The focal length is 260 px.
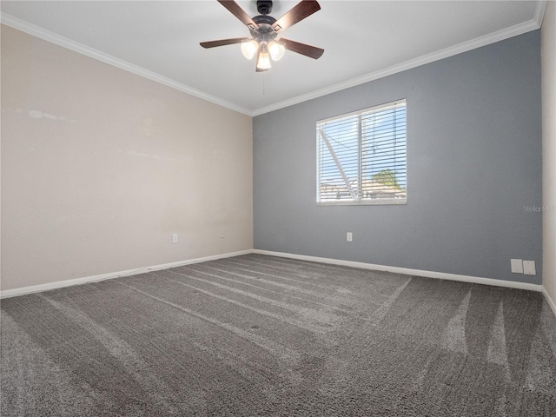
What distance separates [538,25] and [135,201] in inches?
182

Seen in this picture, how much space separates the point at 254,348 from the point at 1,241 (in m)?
2.58

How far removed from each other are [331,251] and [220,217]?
1.87 metres

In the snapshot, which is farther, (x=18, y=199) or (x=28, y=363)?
(x=18, y=199)

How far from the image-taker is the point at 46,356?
1416 mm

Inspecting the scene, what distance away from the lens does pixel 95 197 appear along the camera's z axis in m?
2.96

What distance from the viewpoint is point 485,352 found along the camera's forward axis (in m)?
1.42

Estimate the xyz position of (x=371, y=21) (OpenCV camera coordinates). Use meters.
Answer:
(0.88, -1.77, 2.48)

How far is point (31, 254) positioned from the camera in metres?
2.53

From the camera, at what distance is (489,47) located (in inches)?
107

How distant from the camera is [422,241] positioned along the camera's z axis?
3.09 m

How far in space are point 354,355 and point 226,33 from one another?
3.02 meters

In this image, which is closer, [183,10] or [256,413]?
[256,413]

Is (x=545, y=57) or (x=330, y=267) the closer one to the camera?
(x=545, y=57)

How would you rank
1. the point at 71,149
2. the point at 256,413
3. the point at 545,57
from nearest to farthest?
the point at 256,413, the point at 545,57, the point at 71,149

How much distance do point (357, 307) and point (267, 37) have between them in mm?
2413

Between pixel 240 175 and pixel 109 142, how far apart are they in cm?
208

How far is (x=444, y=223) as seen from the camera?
2951 millimetres

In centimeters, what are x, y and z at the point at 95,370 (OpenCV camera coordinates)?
(-90, 79, 129)

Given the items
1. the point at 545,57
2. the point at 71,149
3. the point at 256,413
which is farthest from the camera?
the point at 71,149

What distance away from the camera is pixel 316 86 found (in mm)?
3844

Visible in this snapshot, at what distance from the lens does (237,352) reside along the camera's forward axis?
1.44m

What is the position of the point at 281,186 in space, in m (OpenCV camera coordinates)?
(0.05, -0.38, 4.48)
